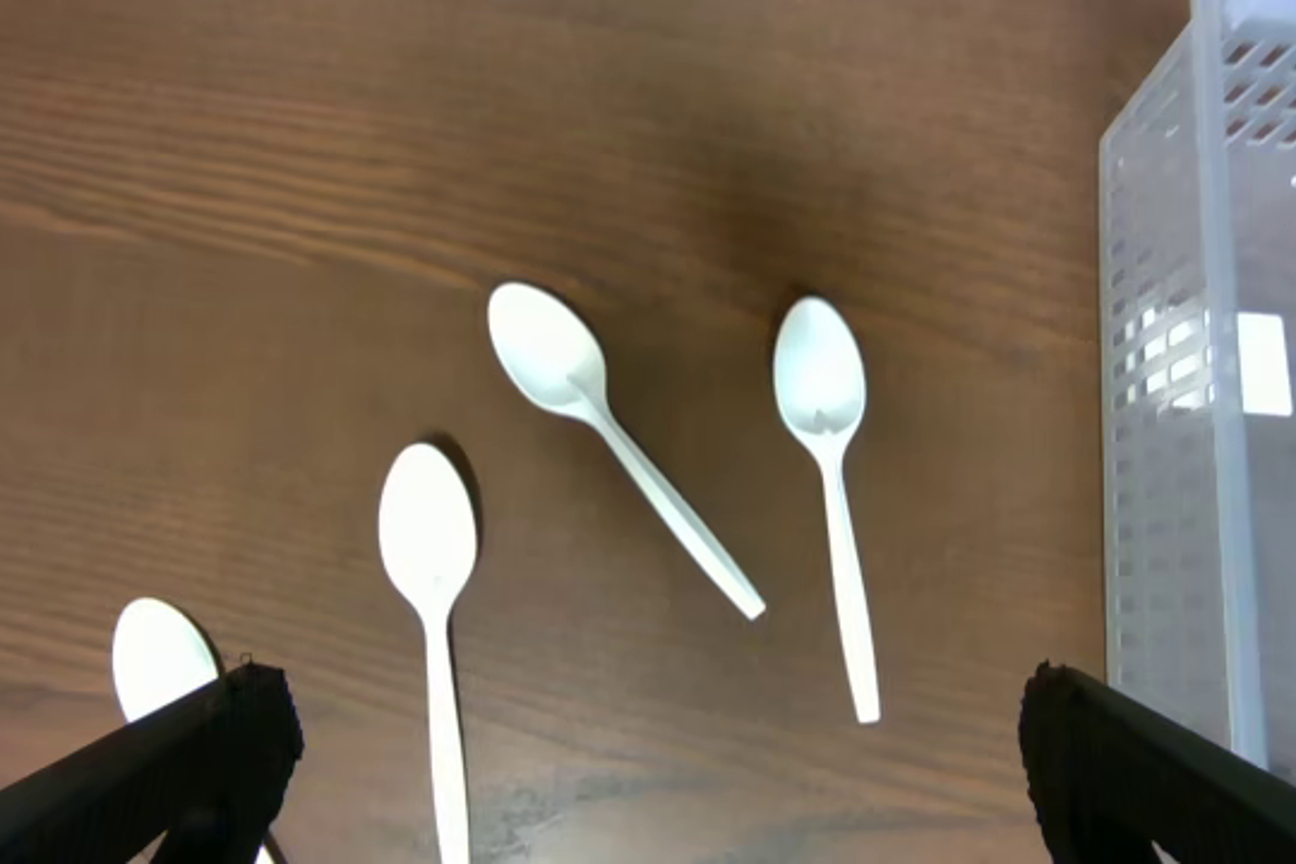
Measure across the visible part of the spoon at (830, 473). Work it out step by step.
Real size ≈ 17.0 cm
Opposite edges: (809, 298), (862, 721)
Size in pixels = √((862 - 809)² + (721 - 298)²) = 426 px
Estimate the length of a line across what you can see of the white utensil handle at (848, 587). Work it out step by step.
Real size ≈ 10.1 cm
Opposite edges: (831, 464), (868, 720)
Size in pixels = √((868 - 831)² + (720 - 464)²) = 259 px
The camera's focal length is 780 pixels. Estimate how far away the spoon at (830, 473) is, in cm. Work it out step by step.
Depth = focal length · real size / size in pixels = 780 · 17.0 / 426 = 31.1 cm
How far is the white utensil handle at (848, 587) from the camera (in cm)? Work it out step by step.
Depth = focal length · real size / size in pixels = 780 · 10.1 / 259 = 30.4 cm
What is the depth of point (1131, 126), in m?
0.33
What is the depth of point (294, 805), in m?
0.29
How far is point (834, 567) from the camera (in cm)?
31.3
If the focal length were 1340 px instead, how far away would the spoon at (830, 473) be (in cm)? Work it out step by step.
Depth = focal length · real size / size in pixels = 1340 · 17.0 / 426 = 53.5 cm
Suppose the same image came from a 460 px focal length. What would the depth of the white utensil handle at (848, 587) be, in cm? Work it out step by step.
Depth = focal length · real size / size in pixels = 460 · 10.1 / 259 = 17.9 cm
